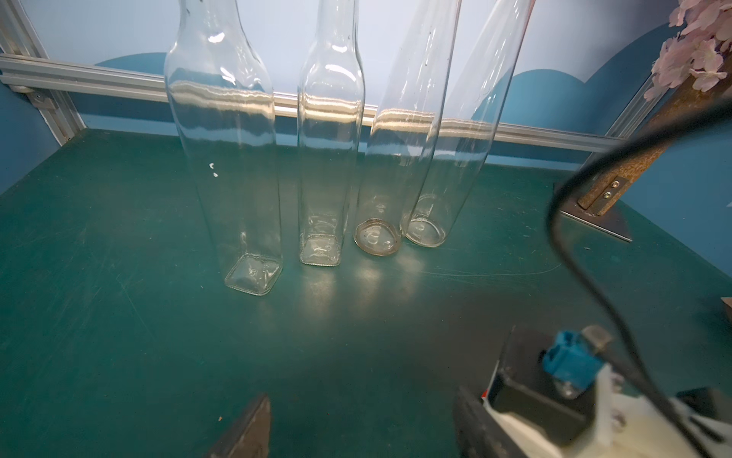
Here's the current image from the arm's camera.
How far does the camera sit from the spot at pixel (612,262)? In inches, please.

About 17.1 inches

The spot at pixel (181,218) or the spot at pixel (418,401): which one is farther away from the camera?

The spot at pixel (181,218)

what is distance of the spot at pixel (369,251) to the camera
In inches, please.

About 13.4 inches

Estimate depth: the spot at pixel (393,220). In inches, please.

About 12.2 inches

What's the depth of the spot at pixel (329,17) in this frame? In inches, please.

About 7.0 inches

